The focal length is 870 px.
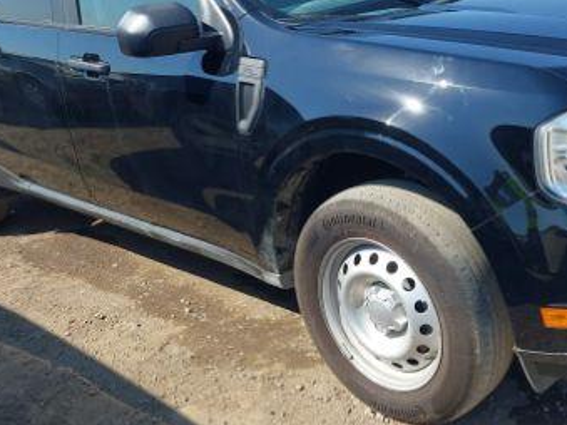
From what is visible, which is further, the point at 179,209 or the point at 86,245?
the point at 86,245

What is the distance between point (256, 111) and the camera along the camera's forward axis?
3072mm

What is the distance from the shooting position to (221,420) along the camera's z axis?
3.29m

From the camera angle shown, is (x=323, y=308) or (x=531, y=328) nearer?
(x=531, y=328)

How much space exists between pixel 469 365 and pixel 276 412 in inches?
34.2

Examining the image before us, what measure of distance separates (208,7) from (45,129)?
133cm

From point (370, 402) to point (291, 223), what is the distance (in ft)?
2.30

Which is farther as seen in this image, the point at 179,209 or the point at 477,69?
the point at 179,209

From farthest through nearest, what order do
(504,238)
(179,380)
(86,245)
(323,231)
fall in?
1. (86,245)
2. (179,380)
3. (323,231)
4. (504,238)

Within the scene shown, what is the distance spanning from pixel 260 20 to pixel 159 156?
2.55ft

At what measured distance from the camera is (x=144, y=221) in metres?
3.95

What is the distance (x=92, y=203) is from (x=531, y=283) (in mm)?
2387

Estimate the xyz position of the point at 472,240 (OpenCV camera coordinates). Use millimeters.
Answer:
(570, 84, 2603)

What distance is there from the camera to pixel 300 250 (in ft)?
10.2

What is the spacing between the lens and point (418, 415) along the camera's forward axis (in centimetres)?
298

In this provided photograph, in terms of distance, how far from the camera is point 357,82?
276 cm

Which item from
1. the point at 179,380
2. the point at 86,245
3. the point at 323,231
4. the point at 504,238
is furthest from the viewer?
the point at 86,245

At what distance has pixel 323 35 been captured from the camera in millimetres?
2930

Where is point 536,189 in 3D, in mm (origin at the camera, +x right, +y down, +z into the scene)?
(717, -63, 2429)

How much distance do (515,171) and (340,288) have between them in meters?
0.87

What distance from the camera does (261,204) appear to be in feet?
10.6

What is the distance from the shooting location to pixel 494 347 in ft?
8.74

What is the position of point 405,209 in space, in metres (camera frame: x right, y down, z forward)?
(0.38, -0.01, 2.71)
